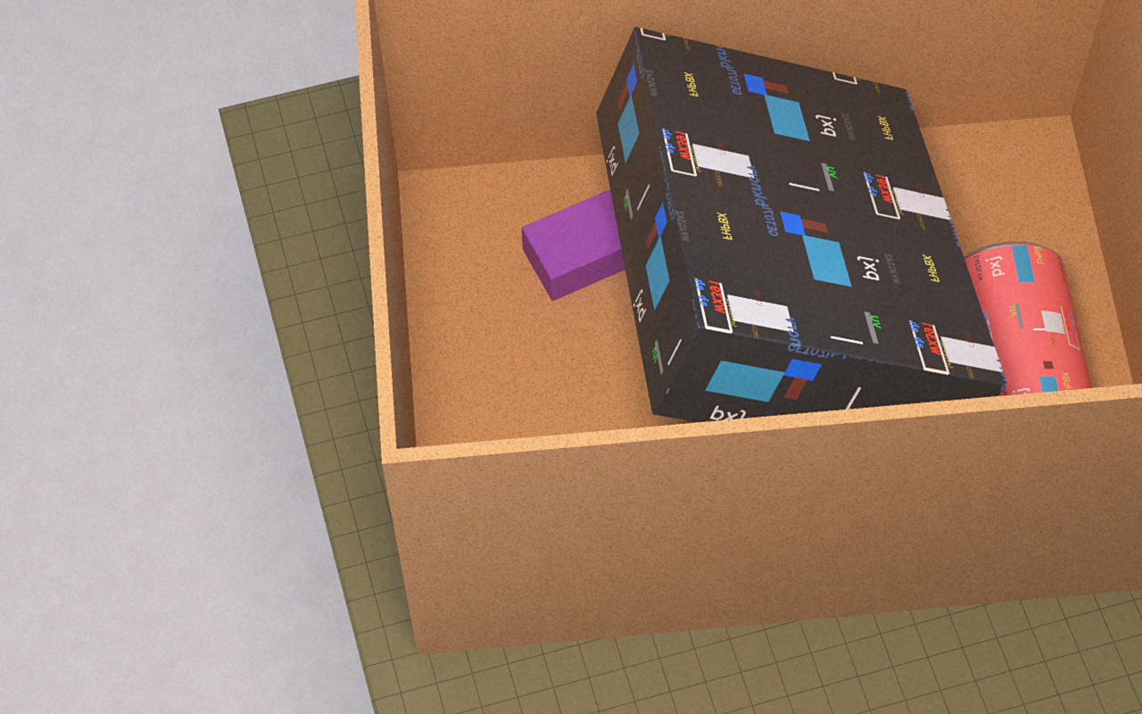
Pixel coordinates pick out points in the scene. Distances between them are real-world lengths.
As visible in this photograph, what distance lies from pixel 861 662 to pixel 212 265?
1180mm

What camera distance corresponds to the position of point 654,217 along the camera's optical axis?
114.8 cm

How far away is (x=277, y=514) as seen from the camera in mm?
2127

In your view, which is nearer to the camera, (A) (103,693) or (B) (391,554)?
(B) (391,554)

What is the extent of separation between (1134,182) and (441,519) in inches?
16.73

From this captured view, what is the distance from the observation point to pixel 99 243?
89.28 inches

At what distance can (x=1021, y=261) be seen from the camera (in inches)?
48.82

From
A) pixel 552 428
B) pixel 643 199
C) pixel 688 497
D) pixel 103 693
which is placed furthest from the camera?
pixel 103 693

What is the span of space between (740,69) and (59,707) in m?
1.065

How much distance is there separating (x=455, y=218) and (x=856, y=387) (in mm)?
318

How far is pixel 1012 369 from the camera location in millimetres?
1212

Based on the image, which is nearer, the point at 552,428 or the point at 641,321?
the point at 641,321

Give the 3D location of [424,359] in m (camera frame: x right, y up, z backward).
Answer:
(-0.080, -0.001, -1.292)

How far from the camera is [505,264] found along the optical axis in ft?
4.332

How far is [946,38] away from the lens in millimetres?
1287

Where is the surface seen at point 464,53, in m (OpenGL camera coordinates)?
(-0.057, 0.161, -1.259)

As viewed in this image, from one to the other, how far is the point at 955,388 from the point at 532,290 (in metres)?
0.288

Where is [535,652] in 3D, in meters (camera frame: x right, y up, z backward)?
(-0.018, -0.151, -1.212)

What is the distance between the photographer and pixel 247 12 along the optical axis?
239.8cm

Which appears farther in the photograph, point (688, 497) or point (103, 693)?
point (103, 693)

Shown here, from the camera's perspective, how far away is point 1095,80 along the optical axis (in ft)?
4.274

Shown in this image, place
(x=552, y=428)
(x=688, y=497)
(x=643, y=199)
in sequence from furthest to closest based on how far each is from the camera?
(x=552, y=428)
(x=643, y=199)
(x=688, y=497)

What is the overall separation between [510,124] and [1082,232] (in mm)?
325
